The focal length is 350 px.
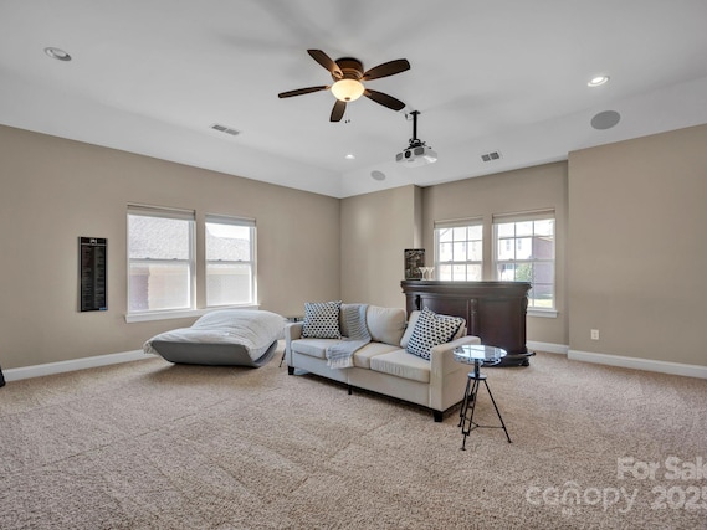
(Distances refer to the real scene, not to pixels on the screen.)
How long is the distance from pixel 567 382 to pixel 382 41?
3994 mm

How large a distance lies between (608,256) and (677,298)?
84cm

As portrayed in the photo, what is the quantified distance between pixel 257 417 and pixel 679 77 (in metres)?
5.43

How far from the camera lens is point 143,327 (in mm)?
4916

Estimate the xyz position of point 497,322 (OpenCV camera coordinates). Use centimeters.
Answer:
(193, 77, 472)

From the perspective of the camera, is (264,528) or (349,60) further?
(349,60)

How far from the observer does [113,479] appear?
6.88 feet

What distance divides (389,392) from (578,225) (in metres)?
3.61

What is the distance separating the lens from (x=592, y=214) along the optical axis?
15.6 feet

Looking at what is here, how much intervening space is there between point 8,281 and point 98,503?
338cm

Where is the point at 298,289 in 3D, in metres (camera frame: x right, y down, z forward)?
(-1.09, 0.49, 6.90)

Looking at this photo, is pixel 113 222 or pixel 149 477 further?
pixel 113 222

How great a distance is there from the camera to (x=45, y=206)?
4.12 metres

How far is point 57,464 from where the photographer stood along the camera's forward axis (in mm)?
2250

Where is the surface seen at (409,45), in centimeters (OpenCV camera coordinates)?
(50, -196, 312)

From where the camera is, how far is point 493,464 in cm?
228

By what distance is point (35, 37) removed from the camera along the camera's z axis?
298 cm

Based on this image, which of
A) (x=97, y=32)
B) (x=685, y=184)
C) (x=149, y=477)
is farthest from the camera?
(x=685, y=184)

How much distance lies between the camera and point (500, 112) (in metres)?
4.48

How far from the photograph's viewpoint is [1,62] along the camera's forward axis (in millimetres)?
3326

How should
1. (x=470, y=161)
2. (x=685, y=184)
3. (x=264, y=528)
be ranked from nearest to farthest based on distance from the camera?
(x=264, y=528), (x=685, y=184), (x=470, y=161)

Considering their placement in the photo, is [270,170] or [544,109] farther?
[270,170]

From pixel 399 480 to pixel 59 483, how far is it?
203 centimetres
